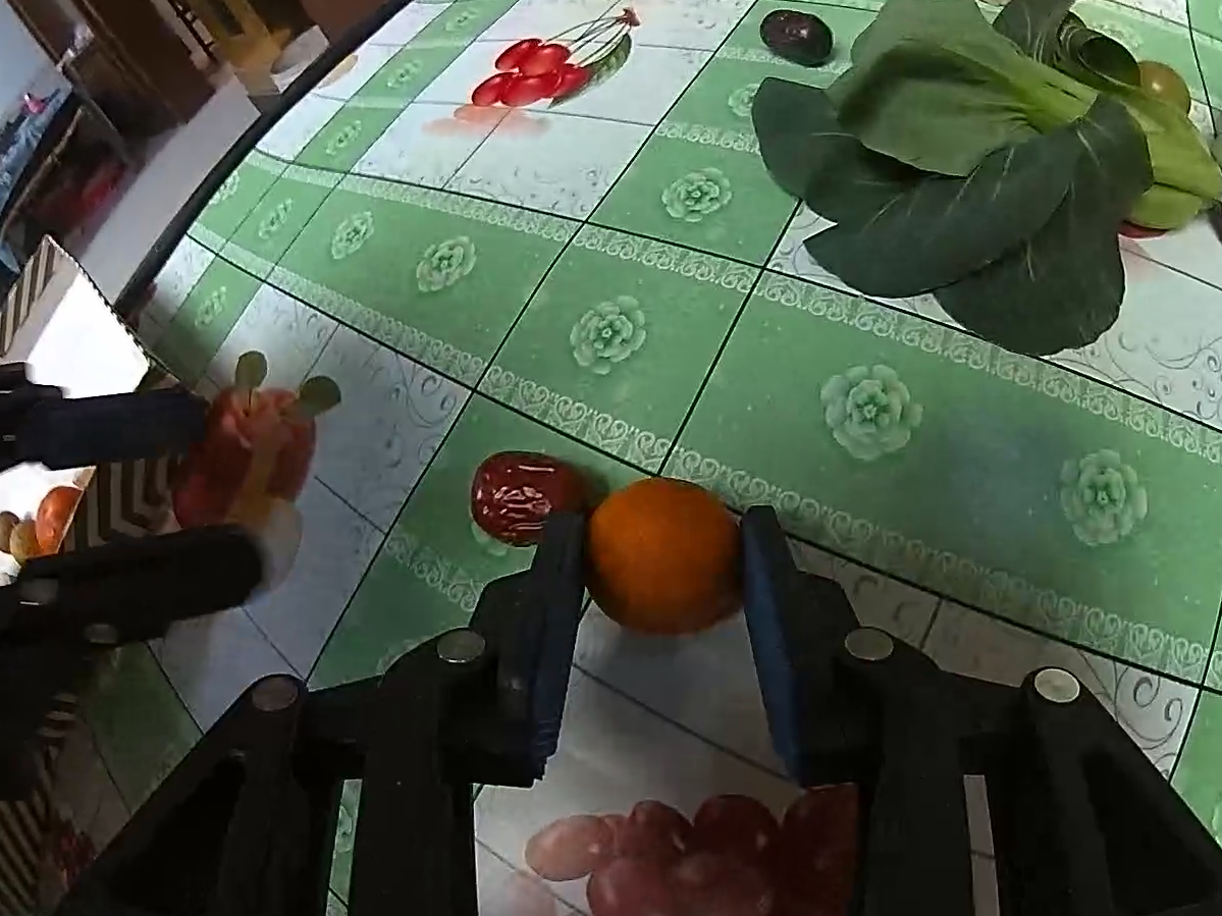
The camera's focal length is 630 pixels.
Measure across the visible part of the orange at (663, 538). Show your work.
Physical size ≈ 3.0 cm
Edges: (663, 478), (663, 634)
Apparent size = 634 − 478 = 156 px
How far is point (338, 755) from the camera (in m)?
0.063
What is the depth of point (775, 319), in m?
0.153
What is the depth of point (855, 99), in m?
0.141
